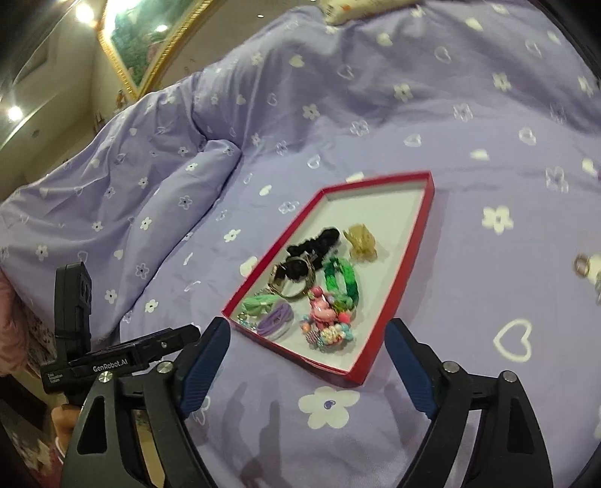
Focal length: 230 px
estimated depth of the box at pixel column 407, row 270: 8.2 in
Euclidean distance the box at pixel column 407, row 270 to pixel column 446, row 347: 3.4 in
pixel column 464, row 286 camera range: 6.9 in
greater camera distance (pixel column 375, row 393, pixel column 374, row 164): pixel column 374, row 164
pixel column 192, row 304 camera distance: 14.3 in
depth at pixel column 345, row 439: 4.6 in
pixel column 197, row 204 vs pixel column 446, row 347 closest: pixel column 446, row 347
